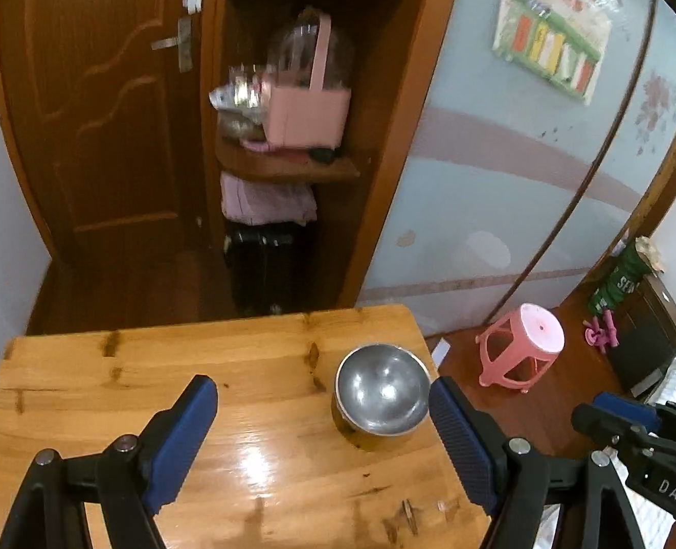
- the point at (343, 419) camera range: 34.3 cm
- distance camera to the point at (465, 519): 27.0 cm
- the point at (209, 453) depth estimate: 28.3 cm
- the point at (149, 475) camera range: 5.7 cm
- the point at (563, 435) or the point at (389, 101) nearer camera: the point at (389, 101)
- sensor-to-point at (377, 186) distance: 60.8 cm
